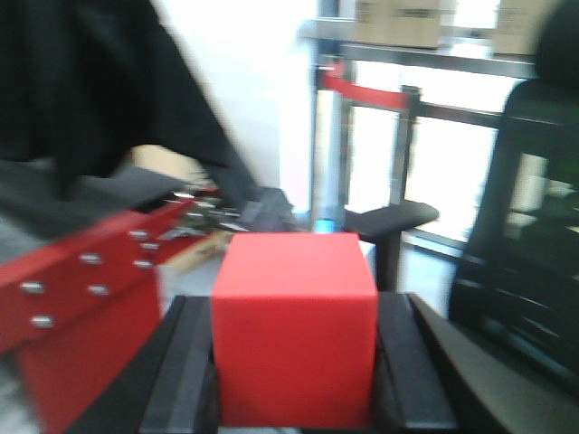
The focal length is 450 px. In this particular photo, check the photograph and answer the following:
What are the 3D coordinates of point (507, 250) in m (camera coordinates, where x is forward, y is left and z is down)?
(0.877, -0.419, 0.096)

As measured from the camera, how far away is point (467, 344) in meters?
0.090

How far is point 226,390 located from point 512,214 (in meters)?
0.881

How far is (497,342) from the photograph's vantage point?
92.4 centimetres

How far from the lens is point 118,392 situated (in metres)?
0.078

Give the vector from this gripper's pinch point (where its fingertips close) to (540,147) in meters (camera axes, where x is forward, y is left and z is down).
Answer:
(0.682, -0.442, -0.126)

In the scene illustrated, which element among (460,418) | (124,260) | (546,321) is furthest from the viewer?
(546,321)

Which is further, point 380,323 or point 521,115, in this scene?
point 521,115

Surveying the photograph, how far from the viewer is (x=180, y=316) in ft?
0.333

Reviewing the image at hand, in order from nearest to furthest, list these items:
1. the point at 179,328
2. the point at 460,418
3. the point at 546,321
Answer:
the point at 460,418 < the point at 179,328 < the point at 546,321

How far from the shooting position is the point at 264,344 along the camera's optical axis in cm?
8.8

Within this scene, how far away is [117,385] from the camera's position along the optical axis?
0.264 feet

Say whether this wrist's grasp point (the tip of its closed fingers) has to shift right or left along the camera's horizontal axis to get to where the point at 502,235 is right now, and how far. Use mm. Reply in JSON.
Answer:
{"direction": "right", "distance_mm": 410}

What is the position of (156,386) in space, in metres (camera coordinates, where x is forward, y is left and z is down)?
(0.080, 0.024, 0.033)

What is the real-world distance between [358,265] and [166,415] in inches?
1.83

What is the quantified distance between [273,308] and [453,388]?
0.035 m

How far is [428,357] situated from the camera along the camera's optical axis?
0.295 feet

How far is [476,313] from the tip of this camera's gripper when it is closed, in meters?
0.939

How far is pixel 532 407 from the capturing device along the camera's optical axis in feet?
0.236

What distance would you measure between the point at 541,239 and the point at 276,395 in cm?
85.1

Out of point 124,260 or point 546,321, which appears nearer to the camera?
point 124,260

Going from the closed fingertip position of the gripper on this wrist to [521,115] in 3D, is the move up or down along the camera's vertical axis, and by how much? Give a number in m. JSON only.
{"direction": "up", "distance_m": 0.187}

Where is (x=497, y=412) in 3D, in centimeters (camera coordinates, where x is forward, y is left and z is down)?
(7.0, -3.2, 3.3)

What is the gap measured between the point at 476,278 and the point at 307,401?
0.939m

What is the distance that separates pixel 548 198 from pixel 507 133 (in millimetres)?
142

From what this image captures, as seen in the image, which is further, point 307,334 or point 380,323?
point 380,323

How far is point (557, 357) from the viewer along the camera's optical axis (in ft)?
2.639
